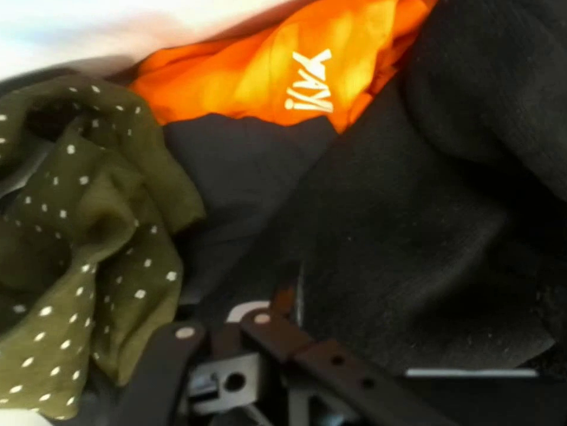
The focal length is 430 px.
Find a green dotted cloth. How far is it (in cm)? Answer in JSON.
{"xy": [119, 213], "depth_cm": 18.3}
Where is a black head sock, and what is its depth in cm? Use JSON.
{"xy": [396, 213], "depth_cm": 18.6}
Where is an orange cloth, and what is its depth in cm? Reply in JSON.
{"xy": [325, 65], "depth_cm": 19.3}
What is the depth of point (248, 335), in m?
0.108
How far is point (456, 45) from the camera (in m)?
0.168
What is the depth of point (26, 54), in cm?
17.6
